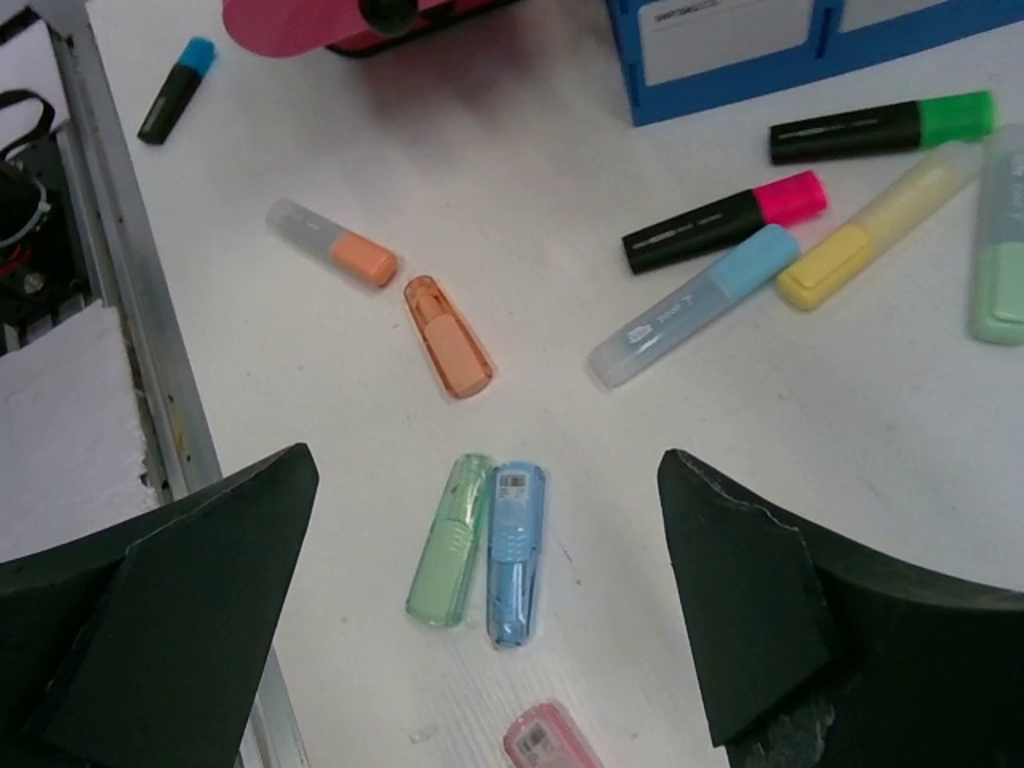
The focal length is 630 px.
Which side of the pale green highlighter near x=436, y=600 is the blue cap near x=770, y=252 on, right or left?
right
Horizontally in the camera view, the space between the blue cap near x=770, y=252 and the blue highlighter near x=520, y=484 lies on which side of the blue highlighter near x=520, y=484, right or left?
right
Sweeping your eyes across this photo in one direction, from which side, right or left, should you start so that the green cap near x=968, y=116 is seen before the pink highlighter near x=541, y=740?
right
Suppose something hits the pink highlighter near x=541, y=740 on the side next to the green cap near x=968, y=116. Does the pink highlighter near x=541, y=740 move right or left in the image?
left
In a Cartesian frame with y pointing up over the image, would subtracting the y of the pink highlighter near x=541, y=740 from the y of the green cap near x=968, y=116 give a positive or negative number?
positive
